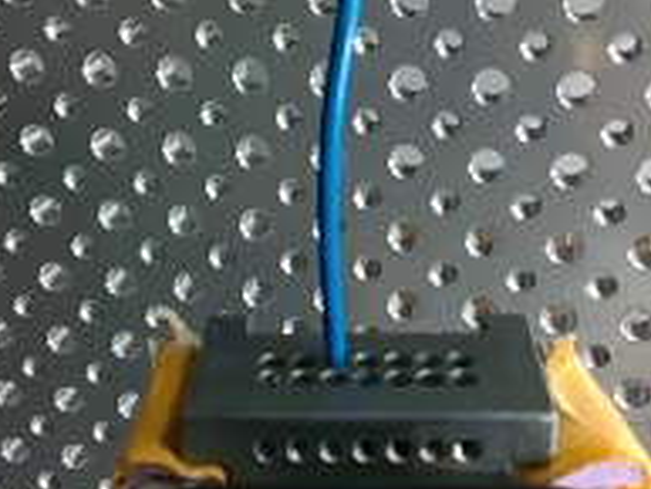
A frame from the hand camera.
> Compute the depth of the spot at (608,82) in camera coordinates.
235 mm.
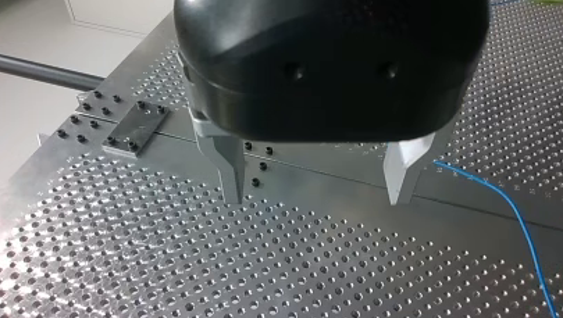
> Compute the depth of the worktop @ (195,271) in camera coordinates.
441 mm.
